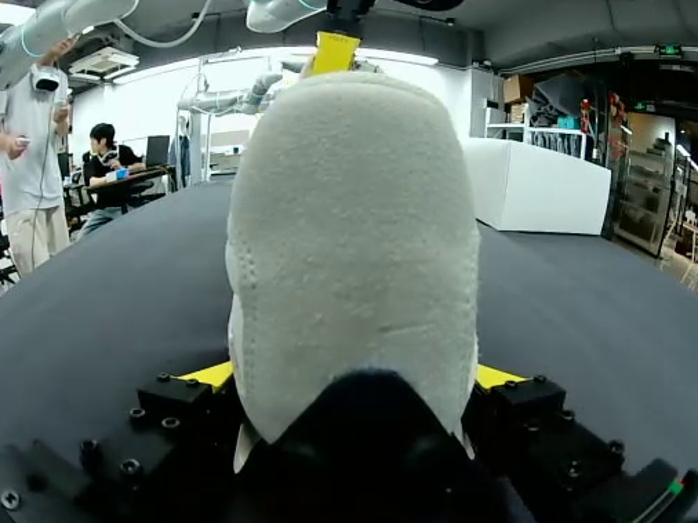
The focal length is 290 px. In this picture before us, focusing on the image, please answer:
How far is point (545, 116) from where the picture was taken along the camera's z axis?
8.896ft

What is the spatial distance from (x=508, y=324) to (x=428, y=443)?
0.509 feet

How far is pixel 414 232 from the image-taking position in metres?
0.064

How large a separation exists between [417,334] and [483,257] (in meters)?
0.272

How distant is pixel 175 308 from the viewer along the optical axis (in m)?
0.184

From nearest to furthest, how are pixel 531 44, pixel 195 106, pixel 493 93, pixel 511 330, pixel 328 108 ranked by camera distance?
1. pixel 328 108
2. pixel 511 330
3. pixel 195 106
4. pixel 531 44
5. pixel 493 93

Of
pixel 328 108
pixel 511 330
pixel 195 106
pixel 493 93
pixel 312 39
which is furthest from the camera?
pixel 493 93

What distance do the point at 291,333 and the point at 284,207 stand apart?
2.9 centimetres

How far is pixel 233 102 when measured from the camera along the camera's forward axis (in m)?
1.525

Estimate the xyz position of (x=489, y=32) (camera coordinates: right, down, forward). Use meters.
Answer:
(2.412, -3.969, 3.403)

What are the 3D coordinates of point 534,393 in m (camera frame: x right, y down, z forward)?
(0.053, 0.038, 0.065)

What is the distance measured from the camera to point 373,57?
12.870 ft

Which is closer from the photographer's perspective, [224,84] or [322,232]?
[322,232]

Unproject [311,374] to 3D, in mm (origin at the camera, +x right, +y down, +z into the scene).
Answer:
(-9, 27, 65)

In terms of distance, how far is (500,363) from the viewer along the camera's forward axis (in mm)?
145

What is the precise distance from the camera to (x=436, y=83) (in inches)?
161.54

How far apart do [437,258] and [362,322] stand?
2.3cm

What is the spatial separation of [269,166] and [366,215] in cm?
2.5

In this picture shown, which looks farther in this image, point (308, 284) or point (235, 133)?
point (235, 133)

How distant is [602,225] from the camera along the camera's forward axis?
0.431 meters

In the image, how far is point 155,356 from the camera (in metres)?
0.135

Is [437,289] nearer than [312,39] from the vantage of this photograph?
Yes

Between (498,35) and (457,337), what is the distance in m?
5.449
